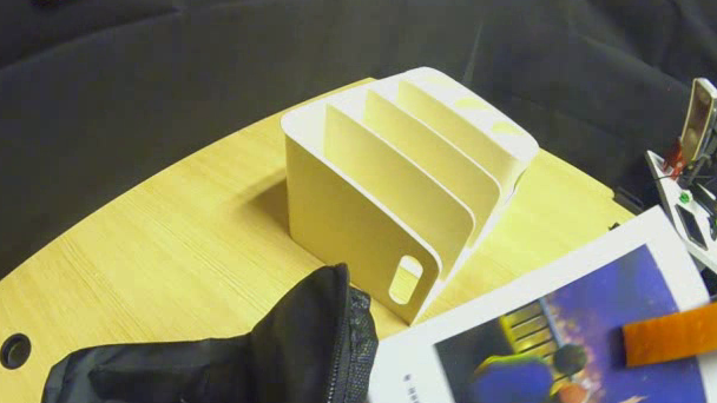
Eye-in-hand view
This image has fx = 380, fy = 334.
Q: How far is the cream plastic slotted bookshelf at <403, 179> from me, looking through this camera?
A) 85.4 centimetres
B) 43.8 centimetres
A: B
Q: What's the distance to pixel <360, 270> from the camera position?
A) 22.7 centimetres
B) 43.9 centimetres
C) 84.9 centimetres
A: B
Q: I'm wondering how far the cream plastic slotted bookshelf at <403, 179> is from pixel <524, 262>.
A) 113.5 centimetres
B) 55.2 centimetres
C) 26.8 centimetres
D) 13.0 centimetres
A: C
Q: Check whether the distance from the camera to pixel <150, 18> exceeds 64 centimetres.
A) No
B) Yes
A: A
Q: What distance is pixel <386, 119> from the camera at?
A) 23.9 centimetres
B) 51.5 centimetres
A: B
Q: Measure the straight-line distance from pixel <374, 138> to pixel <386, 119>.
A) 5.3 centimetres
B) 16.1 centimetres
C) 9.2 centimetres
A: C
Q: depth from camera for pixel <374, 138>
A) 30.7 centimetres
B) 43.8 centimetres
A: B
